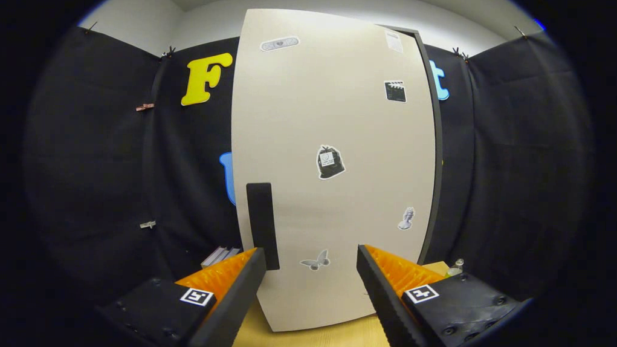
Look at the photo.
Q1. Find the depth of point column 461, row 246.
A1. 32.4 inches.

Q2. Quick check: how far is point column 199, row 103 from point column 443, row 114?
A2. 46.1 inches.

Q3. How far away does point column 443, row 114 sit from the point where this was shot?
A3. 30.3 inches.

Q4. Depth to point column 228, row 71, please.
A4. 29.1 inches.

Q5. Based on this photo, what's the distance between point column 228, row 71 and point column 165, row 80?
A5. 15.8 inches.

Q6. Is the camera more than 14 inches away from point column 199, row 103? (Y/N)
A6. Y.

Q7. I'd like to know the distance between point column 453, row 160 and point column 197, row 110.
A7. 49.8 inches.

